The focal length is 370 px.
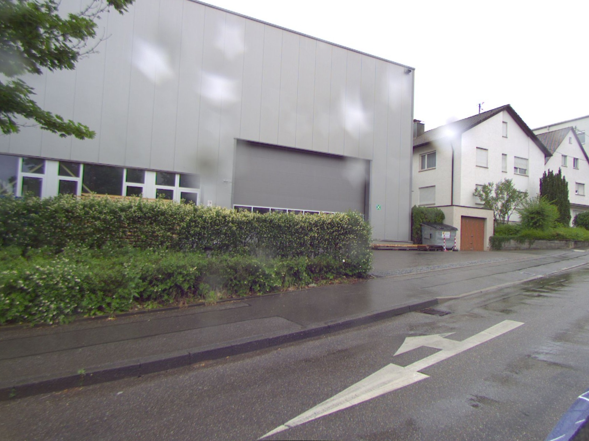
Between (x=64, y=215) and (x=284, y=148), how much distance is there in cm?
1352

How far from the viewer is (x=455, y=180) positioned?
88.3ft

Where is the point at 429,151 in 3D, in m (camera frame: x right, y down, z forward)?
(10.99, -5.37, 29.54)

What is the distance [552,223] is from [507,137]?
363 inches

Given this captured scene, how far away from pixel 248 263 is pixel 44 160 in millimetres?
12072

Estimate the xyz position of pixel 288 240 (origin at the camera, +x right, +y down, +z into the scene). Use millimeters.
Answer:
(-142, 429, 8319)

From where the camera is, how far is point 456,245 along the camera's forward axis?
2174 cm

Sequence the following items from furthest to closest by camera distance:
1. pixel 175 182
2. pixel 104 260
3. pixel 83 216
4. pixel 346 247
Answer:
1. pixel 175 182
2. pixel 346 247
3. pixel 83 216
4. pixel 104 260

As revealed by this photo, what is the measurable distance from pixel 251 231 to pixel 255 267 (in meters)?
1.27

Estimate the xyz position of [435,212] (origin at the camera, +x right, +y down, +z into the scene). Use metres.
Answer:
(8.79, -0.45, 22.71)

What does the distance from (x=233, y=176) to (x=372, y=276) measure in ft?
33.8

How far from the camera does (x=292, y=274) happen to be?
7886 millimetres

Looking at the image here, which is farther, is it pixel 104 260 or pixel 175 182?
pixel 175 182

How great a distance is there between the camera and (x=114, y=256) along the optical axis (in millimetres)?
6865

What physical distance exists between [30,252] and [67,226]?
785 millimetres

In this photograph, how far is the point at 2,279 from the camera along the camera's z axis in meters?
4.90

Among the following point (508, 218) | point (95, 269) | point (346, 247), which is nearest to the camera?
point (95, 269)

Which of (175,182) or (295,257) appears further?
(175,182)

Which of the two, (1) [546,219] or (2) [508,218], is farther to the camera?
(2) [508,218]

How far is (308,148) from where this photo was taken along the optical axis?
1936cm

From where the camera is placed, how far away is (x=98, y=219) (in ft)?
23.0

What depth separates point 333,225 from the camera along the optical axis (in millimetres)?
8734

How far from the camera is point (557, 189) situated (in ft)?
92.2
